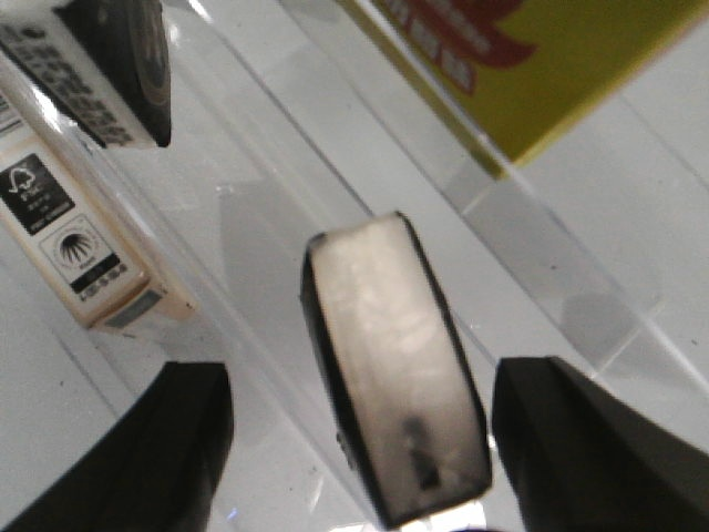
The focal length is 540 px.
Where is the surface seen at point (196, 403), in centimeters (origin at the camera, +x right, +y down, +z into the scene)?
(-2.7, 2.6, 9.5)

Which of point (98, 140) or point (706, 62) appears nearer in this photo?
point (98, 140)

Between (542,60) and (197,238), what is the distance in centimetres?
19.9

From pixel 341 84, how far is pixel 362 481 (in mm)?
220

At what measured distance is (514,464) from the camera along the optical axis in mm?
102

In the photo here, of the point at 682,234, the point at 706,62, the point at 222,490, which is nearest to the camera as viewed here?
the point at 222,490

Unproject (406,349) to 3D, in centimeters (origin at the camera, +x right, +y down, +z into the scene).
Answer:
(1.1, 1.9, 10.8)

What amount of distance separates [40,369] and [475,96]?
0.22 metres

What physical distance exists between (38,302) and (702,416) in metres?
0.32

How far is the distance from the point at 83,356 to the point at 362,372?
0.595 ft

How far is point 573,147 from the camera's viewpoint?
0.956 ft

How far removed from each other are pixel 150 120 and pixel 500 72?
112 mm

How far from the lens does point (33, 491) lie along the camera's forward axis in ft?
0.74

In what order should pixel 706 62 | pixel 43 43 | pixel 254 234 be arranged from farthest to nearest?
pixel 706 62
pixel 254 234
pixel 43 43

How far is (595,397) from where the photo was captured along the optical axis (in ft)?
0.30

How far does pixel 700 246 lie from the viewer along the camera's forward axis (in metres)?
0.29

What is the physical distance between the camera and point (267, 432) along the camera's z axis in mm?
243

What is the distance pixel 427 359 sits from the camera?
107 mm

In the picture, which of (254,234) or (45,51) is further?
(254,234)

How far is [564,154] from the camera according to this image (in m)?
0.29

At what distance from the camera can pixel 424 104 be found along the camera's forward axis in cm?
12.6

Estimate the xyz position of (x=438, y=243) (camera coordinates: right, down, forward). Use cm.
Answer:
(4.3, -0.5, 27.1)

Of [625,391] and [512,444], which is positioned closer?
[512,444]
